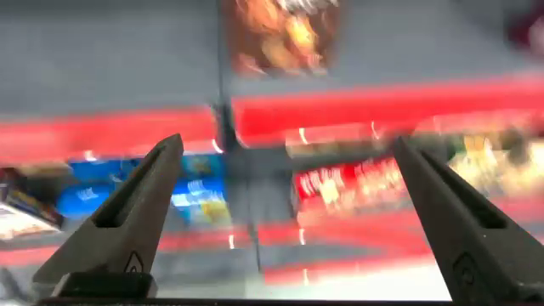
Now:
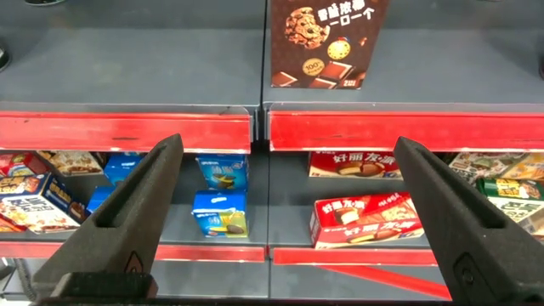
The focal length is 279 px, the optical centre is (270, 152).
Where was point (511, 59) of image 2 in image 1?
[478, 26]
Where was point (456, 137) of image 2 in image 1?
[428, 114]
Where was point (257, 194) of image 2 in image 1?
[235, 174]
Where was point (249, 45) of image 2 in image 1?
[207, 29]
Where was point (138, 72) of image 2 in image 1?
[85, 73]
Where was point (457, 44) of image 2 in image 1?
[426, 12]
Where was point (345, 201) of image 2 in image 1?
[322, 171]
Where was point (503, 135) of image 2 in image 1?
[472, 108]
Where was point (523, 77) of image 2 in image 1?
[490, 46]
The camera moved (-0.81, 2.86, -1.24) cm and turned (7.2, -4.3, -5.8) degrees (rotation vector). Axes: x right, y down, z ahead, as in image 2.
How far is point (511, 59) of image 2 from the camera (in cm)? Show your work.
Same point in image 1: (478, 26)
Lens distortion: small
Corrected for the turn = (478, 26) rotated by (-7.2, 4.3, 5.8) degrees = (513, 82)
Shift in y = 82 - 59 = 23 px
Pixels from centre = 82 - 152 = -70 px
Depth = (focal length * move down - pixels from centre * move ahead) / shift = (279 * 2.86 - (-70) * (-1.24)) / 23 = (797.94 - 86.8) / 23 = 711.14 / 23 = 30.9 cm
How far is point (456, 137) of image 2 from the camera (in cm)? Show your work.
Same point in image 1: (428, 114)
Lens distortion: small
Corrected for the turn = (428, 114) rotated by (-7.2, 4.3, 5.8) degrees = (457, 166)
Shift in y = 166 - 137 = 29 px
Pixels from centre = 166 - 152 = 14 px
Depth = (focal length * move down - pixels from centre * move ahead) / shift = (279 * 2.86 - 14 * (-1.24)) / 29 = (797.94 - (-17.36)) / 29 = 815.3 / 29 = 28.1 cm
